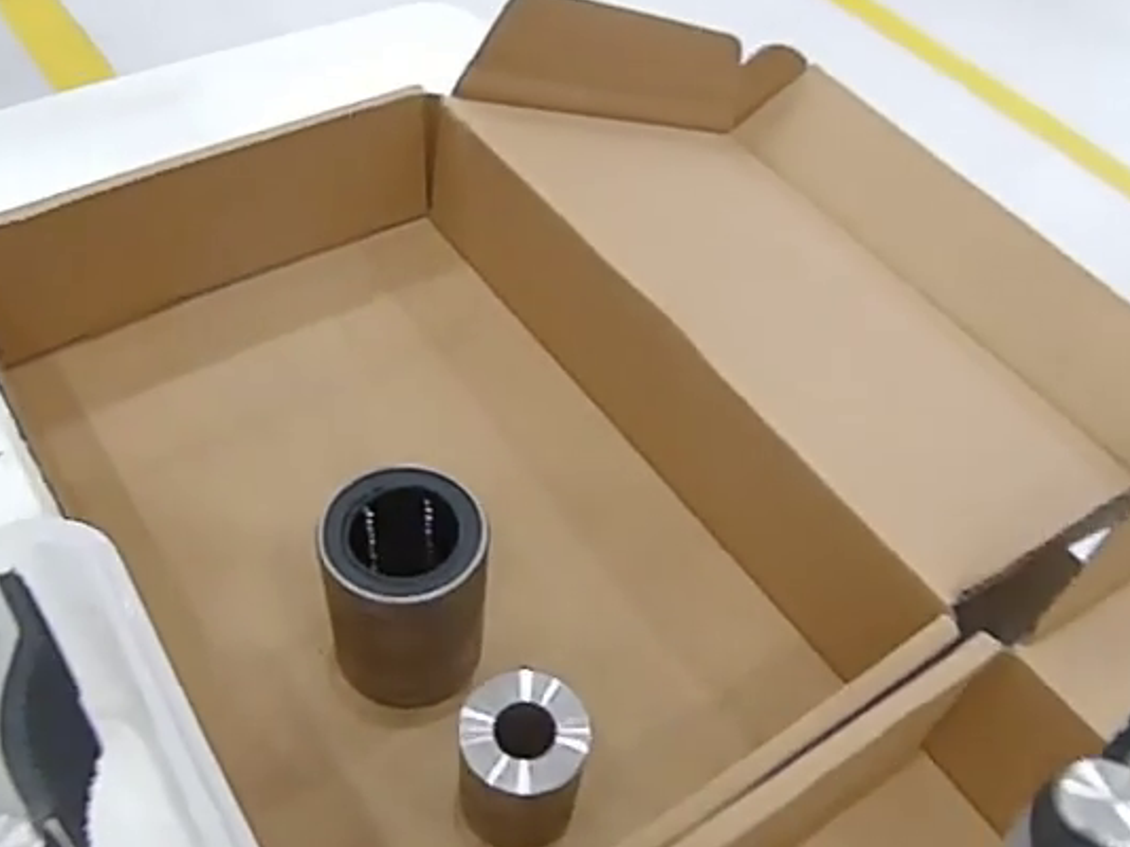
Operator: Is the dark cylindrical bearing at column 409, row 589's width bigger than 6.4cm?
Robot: nope
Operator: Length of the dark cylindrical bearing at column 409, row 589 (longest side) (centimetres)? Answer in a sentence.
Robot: That's around 8.1cm.
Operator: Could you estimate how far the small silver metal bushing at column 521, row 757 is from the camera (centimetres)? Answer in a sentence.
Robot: The depth is 30.3cm.
